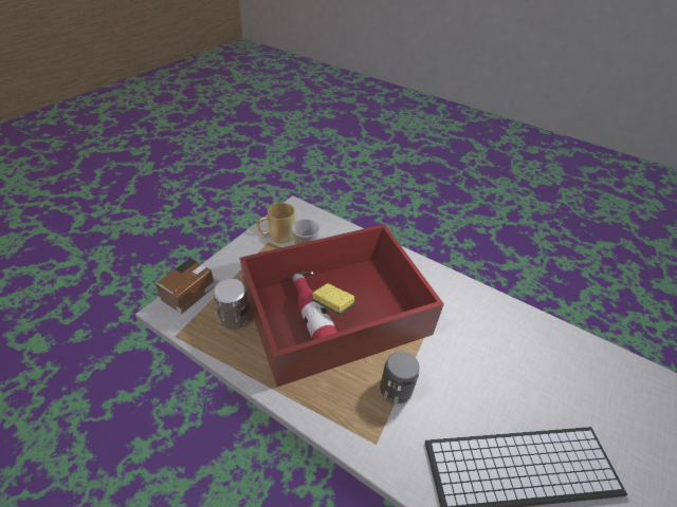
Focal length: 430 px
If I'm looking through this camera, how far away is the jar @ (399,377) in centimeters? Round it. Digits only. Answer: 85
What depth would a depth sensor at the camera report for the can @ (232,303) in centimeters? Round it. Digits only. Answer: 96
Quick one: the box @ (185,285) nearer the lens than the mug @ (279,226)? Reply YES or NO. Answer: YES.
